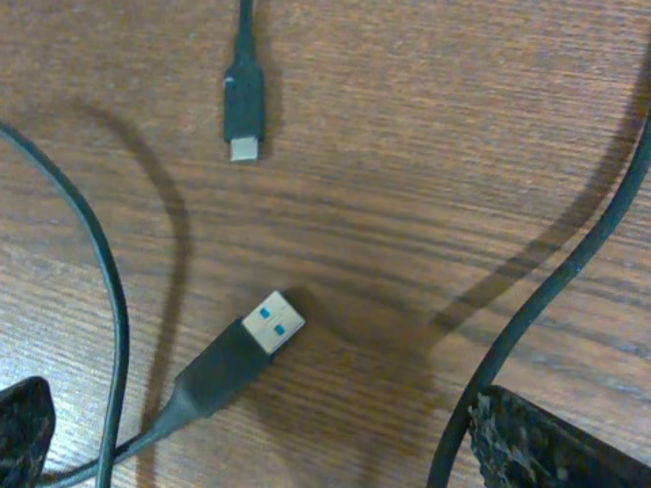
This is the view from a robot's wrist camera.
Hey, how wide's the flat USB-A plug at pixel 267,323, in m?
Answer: About 0.015 metres.
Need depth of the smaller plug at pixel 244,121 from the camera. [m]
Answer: Close to 0.140 metres.
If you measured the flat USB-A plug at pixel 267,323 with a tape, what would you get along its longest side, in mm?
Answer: It comes to about 61 millimetres.
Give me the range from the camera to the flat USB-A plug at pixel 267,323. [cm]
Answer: The flat USB-A plug at pixel 267,323 sits about 12.6 centimetres away.
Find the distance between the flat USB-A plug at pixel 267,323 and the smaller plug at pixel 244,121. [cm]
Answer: Somewhere around 6.4 centimetres.
